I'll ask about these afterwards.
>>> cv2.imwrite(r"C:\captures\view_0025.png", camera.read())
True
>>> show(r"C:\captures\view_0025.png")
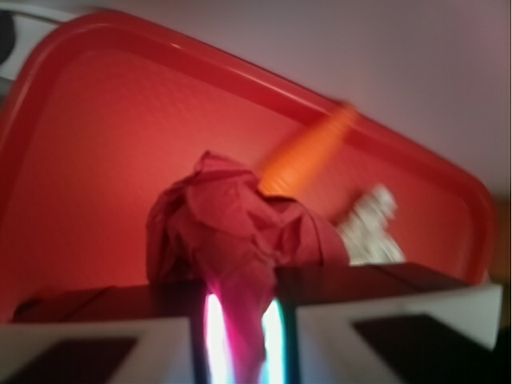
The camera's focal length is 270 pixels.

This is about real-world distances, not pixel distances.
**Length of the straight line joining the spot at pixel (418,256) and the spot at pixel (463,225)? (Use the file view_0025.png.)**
Approximately 5.5cm.

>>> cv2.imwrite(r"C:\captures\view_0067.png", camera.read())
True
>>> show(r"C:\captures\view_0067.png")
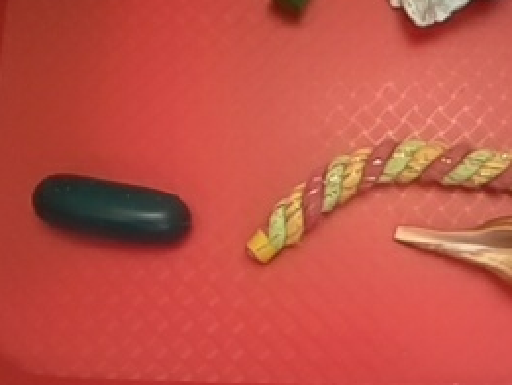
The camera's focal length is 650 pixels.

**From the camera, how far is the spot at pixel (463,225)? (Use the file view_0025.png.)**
It's about 21.4cm away.

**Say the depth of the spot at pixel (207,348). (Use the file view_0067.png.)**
26.9cm.

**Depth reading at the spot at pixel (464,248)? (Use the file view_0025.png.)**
Depth: 21.4cm.

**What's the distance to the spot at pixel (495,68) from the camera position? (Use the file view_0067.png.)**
About 26.6cm.

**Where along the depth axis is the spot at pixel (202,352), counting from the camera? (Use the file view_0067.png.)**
Roughly 26.9cm from the viewpoint.

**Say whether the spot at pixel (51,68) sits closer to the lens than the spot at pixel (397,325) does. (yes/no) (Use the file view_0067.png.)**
No

